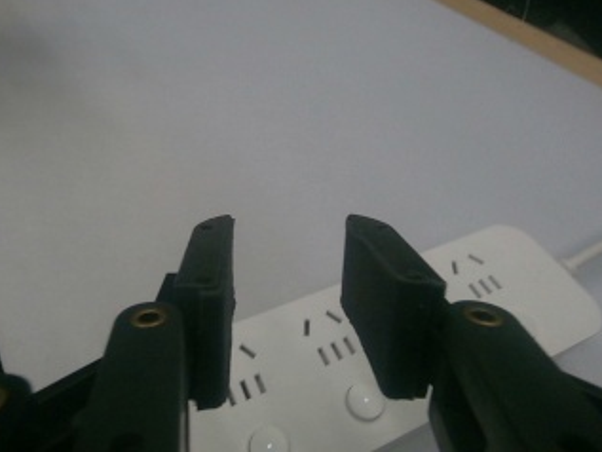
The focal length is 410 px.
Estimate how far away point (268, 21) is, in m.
0.417
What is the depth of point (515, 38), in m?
0.431
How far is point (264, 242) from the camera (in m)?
0.246
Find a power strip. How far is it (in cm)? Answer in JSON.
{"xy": [308, 405], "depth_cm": 16.1}
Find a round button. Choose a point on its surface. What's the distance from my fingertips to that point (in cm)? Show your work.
Where the fingertips would meet: at (277, 247), depth ~ 11.2 cm
Round button: at (363, 395), depth ~ 16.3 cm
Ahead = object depth - fingertip depth = 16.3 - 11.2 = 5.1 cm
Right of the fingertips ~ 3.8 cm
Down from the fingertips ~ 6.2 cm
Distance = sqrt(ahead**2 + right**2 + down**2) = sqrt(5.1**2 + 3.8**2 + 6.2**2) = 8.9 cm
